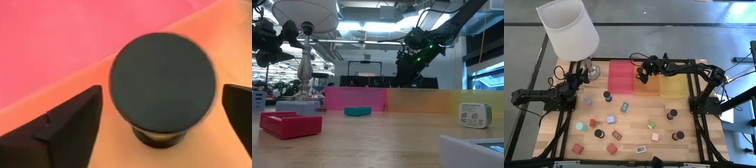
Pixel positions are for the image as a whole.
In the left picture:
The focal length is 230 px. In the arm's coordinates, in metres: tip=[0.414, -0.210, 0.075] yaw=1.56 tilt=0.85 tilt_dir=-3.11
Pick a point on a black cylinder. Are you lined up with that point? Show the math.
Black cylinder: at (162, 85)
Spot straight below the gripper: (165, 95)
Offset right in the image: about -0.002 m
Offset up in the image: about 0.000 m
Image right, in the arm's axes = (cos(yaw), sin(yaw)) = (cos(1.56), sin(1.56)) = (0.011, 1.000)
Image up, in the arm's axes = (-sin(yaw), cos(yaw)) = (-1.000, 0.011)
Move = offset right * image right + offset up * image up = -0.002 * (0.011, 1.000) + 0.000 * (-1.000, 0.011) = (0.000, -0.002) m
Goal = tip + move = (0.414, -0.210) + (0.000, -0.002) = (0.414, -0.212) m
Distance to move = sqrt(0.000^2 + (-0.002)^2) = 0.002 m
Lined up (within 0.02 m)? 0.002 < 0.02, so yes
